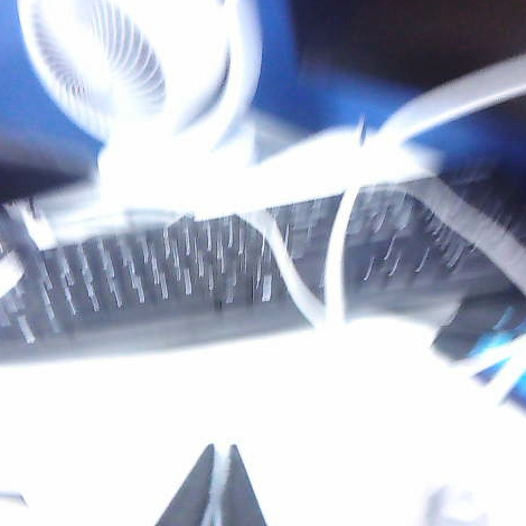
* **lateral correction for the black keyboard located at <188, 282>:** Left.
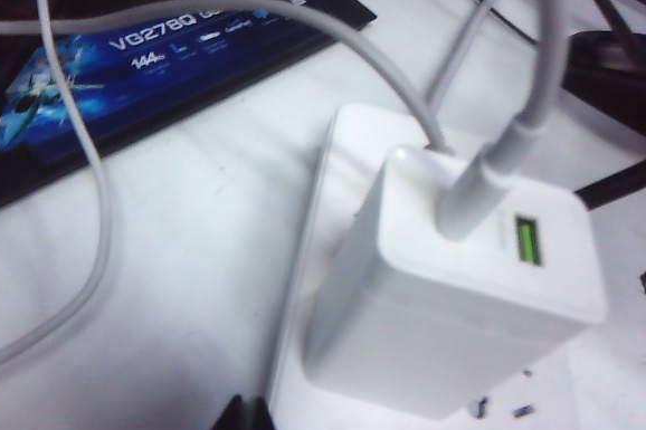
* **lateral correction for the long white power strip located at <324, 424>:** Right.
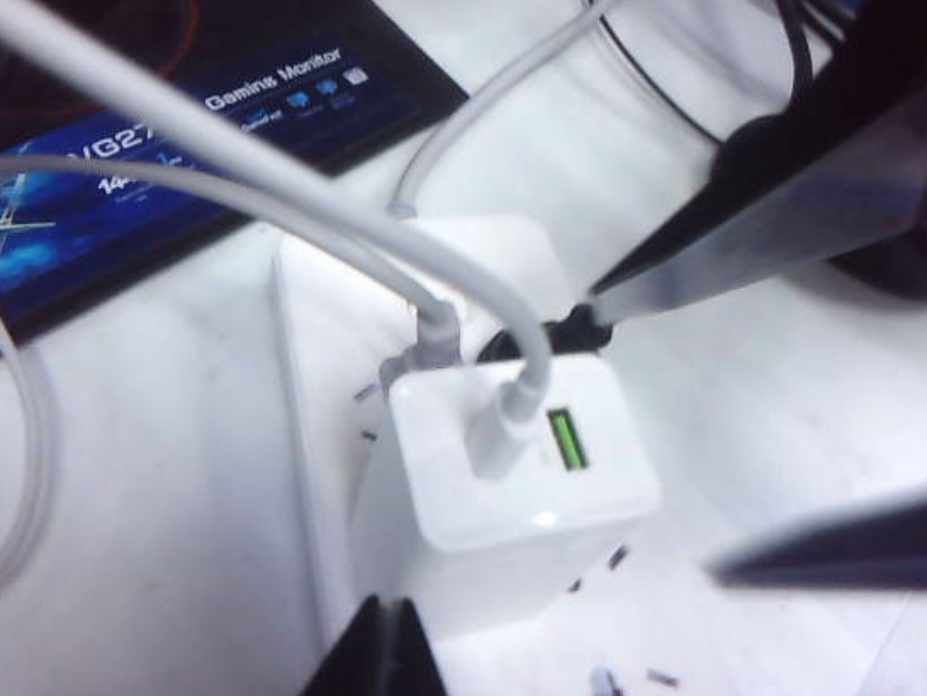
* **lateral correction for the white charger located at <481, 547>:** Right.
